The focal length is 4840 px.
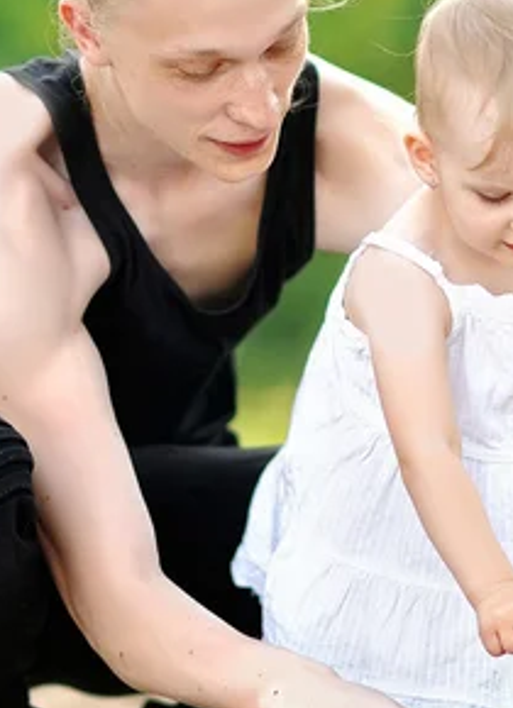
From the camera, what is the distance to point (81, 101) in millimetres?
7137

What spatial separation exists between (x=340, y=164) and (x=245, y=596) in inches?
29.2

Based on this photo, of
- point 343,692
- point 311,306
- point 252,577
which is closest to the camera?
point 343,692

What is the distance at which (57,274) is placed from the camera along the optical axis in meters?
6.81

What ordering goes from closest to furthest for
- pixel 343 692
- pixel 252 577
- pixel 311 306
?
pixel 343 692 < pixel 252 577 < pixel 311 306

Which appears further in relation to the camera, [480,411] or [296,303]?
[296,303]

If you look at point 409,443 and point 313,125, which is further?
point 313,125

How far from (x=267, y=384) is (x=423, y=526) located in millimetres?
18581

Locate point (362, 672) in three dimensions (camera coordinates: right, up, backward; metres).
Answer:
(0.14, -0.41, -6.30)

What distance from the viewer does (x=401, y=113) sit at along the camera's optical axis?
294 inches

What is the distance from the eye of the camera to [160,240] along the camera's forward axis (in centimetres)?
721

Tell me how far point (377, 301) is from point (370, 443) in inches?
12.8

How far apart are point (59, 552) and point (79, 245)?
580mm

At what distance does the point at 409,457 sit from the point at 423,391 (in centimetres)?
9

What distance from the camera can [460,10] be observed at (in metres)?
5.85

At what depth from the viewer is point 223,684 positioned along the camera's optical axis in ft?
19.6

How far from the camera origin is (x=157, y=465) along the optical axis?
7.68 metres

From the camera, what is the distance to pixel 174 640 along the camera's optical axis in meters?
6.16

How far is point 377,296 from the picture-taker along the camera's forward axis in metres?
6.04

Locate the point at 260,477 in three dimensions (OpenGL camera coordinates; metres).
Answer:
(0.01, -0.19, -7.52)

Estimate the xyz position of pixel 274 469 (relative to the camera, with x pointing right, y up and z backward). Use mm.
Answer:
(26, -165, -6869)

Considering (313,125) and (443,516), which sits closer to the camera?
(443,516)

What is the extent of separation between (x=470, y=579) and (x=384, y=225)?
1365mm
